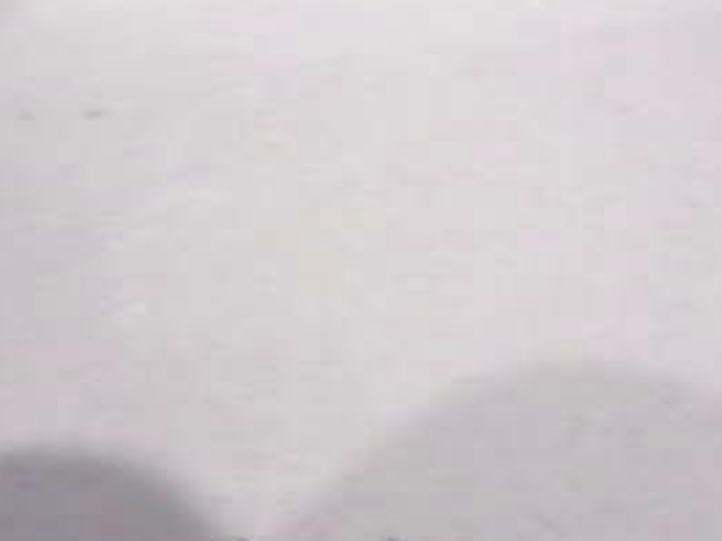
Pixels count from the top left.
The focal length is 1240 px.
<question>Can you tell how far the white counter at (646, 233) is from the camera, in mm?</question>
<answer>288 millimetres, roughly.</answer>
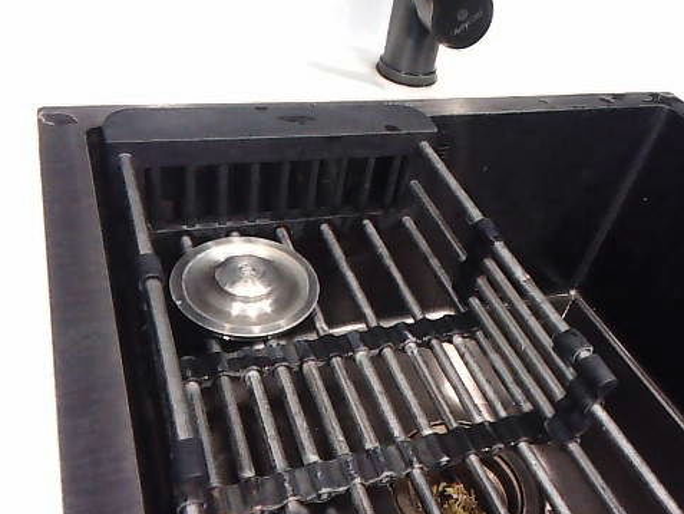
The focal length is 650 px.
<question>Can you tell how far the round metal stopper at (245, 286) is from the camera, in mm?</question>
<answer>377 millimetres, roughly.</answer>
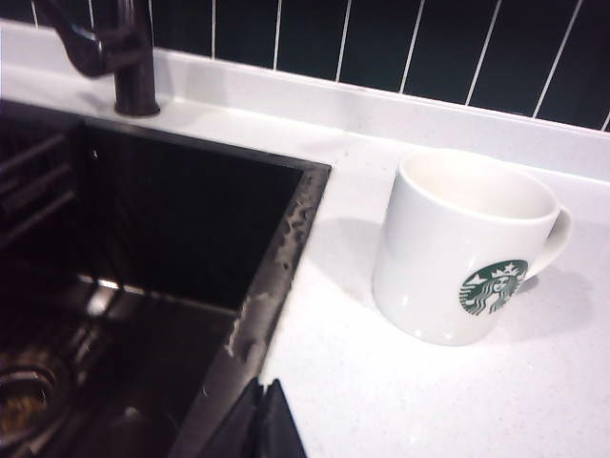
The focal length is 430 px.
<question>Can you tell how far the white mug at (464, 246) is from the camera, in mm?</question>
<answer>215 millimetres, roughly.</answer>
